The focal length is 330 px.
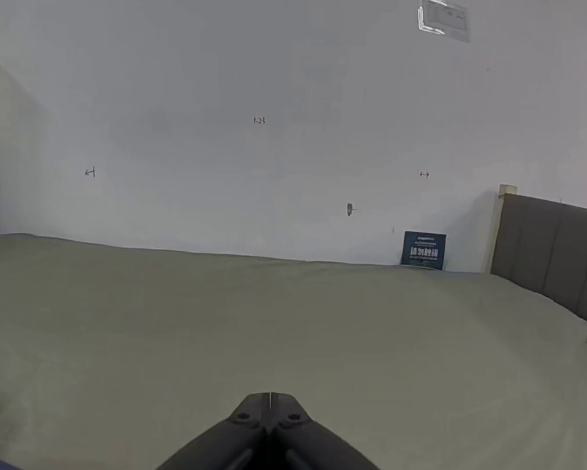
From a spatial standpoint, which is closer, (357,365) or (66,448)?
(66,448)

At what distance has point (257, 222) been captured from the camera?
1144mm

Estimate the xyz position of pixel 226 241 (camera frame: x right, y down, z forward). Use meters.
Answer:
(-0.237, 0.023, 1.151)

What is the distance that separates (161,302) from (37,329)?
0.884 feet

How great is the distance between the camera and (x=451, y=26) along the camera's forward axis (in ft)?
3.35

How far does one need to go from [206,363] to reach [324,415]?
0.639 ft

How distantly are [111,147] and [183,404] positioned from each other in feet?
3.38

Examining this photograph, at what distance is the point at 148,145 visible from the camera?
107.2 centimetres

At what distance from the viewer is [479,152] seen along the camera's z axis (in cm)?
112.4

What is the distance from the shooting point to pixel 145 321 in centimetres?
56.0

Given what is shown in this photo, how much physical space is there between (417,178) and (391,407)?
91.7 centimetres

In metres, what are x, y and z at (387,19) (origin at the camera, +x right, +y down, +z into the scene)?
(0.349, -0.785, 1.015)

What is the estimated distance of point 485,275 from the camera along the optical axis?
1.04 meters

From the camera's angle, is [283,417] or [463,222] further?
[463,222]

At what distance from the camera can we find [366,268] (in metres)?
1.07

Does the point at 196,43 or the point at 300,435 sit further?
the point at 196,43

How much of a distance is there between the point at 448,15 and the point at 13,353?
1603 mm

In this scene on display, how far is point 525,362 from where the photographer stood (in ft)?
1.59

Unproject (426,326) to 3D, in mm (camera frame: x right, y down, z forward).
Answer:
(280, 188, 640)

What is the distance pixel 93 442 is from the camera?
26.7 cm

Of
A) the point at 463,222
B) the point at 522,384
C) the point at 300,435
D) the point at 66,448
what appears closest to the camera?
the point at 300,435

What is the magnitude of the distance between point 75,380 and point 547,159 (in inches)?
66.34

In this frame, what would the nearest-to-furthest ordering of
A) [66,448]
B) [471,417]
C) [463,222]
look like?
[66,448] → [471,417] → [463,222]
